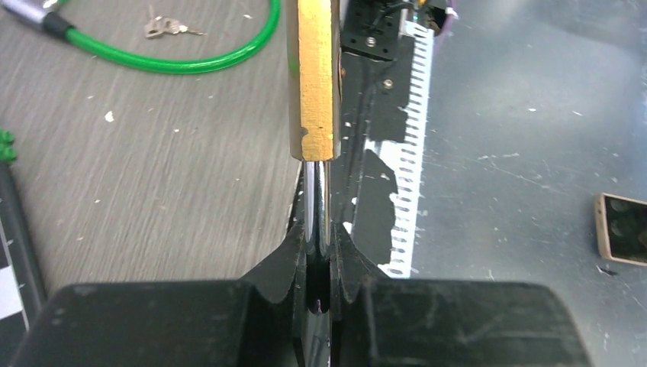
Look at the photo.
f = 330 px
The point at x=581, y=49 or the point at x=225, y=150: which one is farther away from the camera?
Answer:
the point at x=581, y=49
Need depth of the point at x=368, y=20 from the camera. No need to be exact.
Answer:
about 40 cm
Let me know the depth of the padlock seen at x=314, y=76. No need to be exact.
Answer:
about 8 cm
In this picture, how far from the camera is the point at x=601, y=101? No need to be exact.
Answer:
about 45 cm
